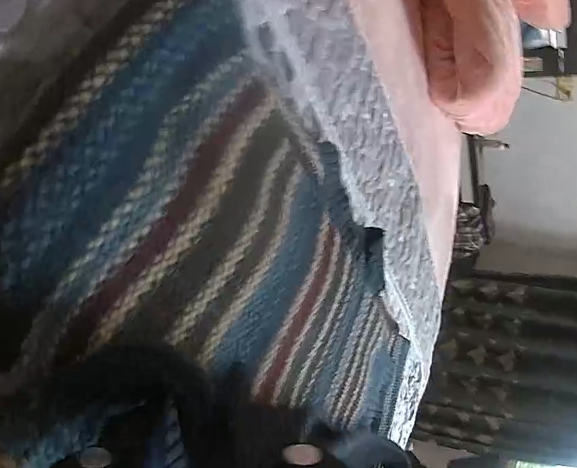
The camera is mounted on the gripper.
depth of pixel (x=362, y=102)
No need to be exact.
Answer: 37 centimetres.
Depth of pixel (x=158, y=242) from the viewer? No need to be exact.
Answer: 12 centimetres.
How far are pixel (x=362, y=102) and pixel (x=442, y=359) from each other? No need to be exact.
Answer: 244 centimetres.
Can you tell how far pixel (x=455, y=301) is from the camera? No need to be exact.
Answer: 262 centimetres.
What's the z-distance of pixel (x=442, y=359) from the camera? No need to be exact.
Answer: 244 centimetres.
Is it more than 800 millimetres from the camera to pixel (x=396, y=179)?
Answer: Nope.
